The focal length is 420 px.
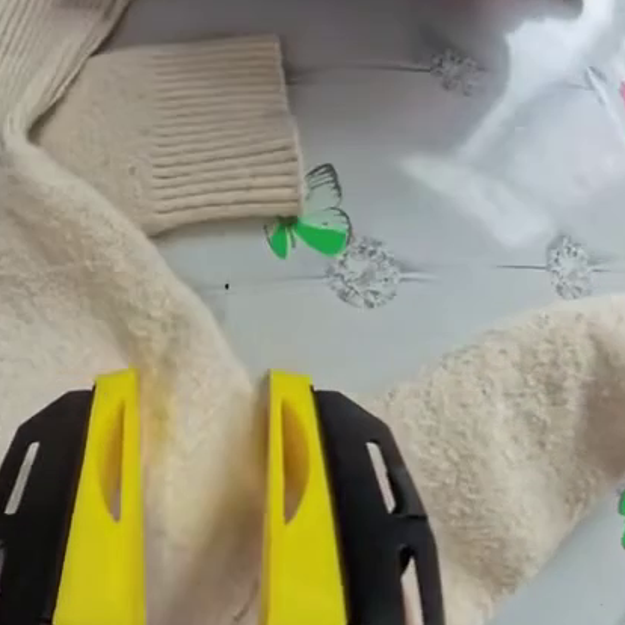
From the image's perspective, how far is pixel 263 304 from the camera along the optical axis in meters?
0.208

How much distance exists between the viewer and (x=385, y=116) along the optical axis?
23.4 centimetres

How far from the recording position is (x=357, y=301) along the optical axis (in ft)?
0.698

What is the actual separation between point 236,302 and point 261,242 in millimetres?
34

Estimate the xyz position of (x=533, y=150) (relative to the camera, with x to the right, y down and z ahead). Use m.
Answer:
(0.139, -0.099, 0.243)

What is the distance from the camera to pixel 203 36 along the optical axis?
0.235 metres

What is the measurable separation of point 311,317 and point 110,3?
0.826 ft

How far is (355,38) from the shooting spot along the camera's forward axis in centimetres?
24.3

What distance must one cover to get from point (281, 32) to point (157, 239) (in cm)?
15.4

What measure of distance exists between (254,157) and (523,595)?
279 mm

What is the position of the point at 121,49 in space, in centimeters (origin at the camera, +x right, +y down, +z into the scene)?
(-10.8, -17.5, 22.9)

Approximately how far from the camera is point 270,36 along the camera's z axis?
23.7cm

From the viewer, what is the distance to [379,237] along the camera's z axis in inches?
8.68

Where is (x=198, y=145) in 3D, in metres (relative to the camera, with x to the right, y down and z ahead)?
(-0.057, -0.091, 0.217)

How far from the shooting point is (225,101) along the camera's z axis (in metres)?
0.225

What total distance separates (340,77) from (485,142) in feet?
0.294

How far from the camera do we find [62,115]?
21.4cm
